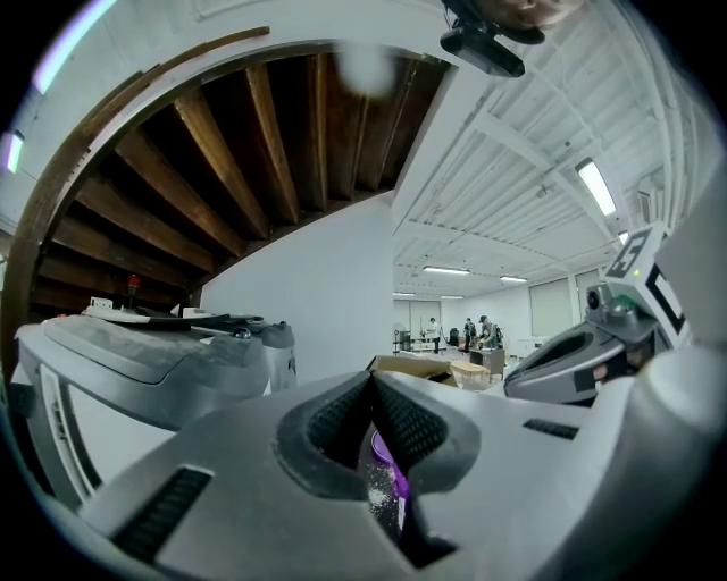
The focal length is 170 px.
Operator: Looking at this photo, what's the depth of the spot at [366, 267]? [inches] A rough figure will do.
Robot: 62 in
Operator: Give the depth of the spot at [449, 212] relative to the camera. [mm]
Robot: 2116 mm
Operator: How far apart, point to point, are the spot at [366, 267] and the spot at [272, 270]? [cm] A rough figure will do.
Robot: 83 cm
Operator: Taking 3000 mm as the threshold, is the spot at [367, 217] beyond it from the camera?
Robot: no
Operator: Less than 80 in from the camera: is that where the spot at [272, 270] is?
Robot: yes
